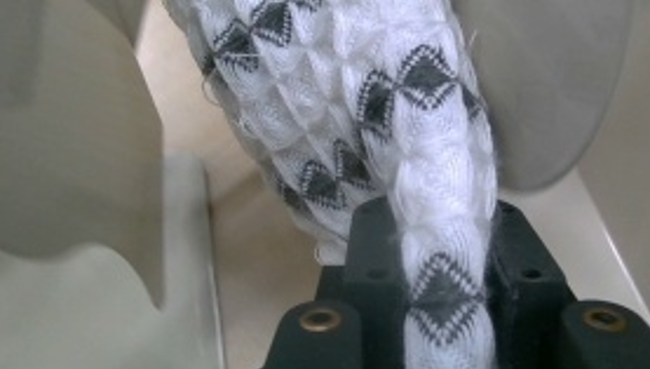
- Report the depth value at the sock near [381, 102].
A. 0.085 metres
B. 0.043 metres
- A
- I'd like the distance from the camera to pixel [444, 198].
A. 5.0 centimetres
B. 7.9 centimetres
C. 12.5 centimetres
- B
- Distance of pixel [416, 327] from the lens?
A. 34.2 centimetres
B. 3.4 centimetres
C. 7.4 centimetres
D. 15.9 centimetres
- C
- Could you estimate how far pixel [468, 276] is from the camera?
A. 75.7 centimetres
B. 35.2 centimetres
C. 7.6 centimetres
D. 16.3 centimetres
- C
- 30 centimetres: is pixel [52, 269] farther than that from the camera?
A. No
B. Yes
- A
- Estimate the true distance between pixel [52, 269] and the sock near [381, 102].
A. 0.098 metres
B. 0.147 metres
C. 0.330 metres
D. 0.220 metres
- B
